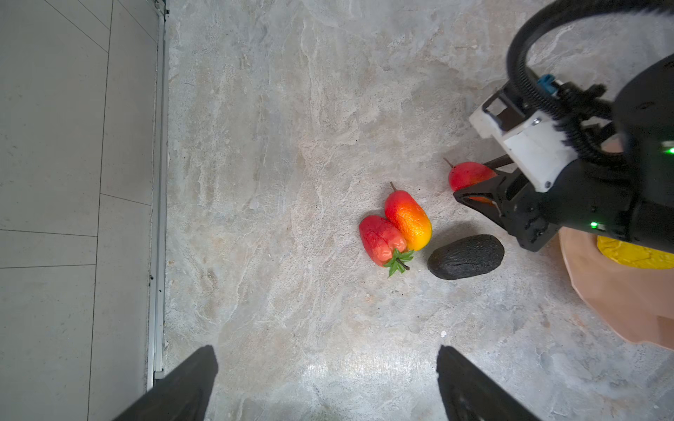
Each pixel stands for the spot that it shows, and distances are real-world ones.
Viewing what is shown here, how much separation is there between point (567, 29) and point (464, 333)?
18.20 inches

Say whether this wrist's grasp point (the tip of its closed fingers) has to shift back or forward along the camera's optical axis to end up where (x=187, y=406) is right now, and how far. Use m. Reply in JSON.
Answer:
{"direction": "back", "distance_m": 0.023}

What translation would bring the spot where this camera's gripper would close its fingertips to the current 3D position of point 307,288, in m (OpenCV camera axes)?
(-0.032, 0.049, 0.259)

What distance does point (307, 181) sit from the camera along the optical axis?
368mm

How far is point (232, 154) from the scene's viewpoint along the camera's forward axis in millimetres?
384

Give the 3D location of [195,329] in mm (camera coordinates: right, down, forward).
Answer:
(-209, 164, 368)

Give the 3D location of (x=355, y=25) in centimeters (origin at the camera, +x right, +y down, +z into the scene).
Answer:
(4.2, -29.3, 38.5)

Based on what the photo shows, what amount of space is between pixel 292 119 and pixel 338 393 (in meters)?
0.39

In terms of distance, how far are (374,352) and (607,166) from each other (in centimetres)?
30.5

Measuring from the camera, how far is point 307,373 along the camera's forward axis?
33.9cm

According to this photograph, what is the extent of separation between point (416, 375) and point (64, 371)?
1.498 feet

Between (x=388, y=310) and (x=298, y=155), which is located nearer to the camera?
(x=388, y=310)

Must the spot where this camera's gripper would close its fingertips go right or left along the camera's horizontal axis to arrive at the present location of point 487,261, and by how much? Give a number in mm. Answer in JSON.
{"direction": "right", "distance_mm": 204}

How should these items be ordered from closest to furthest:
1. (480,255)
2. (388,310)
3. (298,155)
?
(480,255)
(388,310)
(298,155)

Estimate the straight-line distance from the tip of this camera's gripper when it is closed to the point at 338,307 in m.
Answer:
0.26

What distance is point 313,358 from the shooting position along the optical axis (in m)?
0.34

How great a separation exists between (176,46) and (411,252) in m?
0.51

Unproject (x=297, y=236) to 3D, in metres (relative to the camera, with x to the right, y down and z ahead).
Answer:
(-0.049, 0.029, 0.363)

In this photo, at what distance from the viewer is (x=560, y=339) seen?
0.32 m

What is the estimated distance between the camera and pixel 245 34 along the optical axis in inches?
15.89

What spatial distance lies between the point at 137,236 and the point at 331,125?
1.171ft

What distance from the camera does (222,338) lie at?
360 mm

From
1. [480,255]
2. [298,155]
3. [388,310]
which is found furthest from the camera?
[298,155]

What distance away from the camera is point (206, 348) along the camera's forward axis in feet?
0.29

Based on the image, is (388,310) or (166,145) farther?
(166,145)

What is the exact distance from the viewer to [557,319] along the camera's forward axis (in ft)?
1.06
